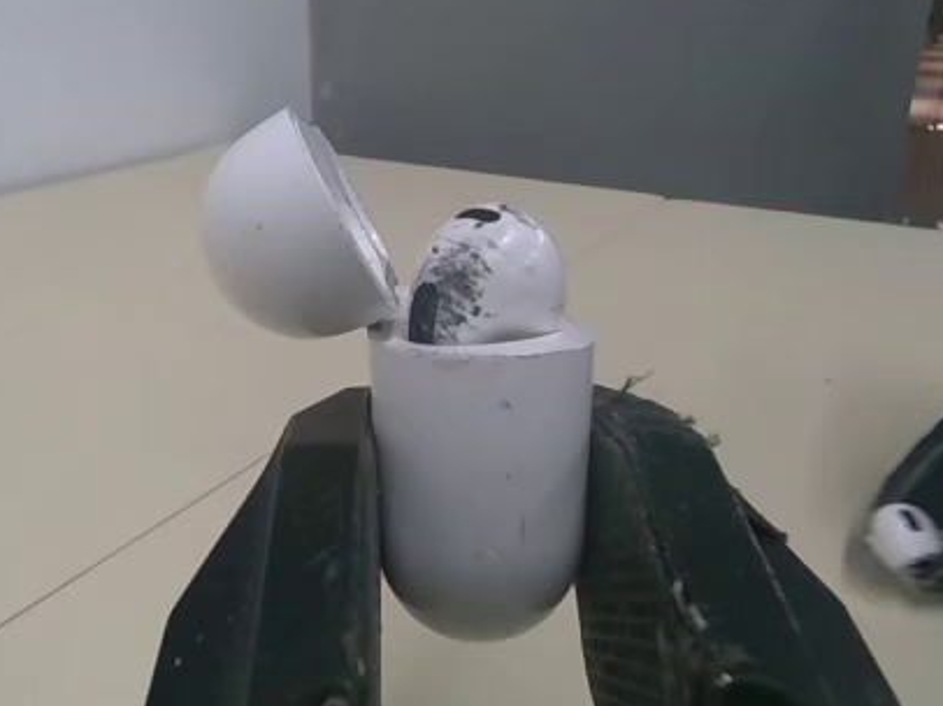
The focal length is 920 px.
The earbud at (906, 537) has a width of 17 millimeters.
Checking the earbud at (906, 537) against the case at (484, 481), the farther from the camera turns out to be the earbud.
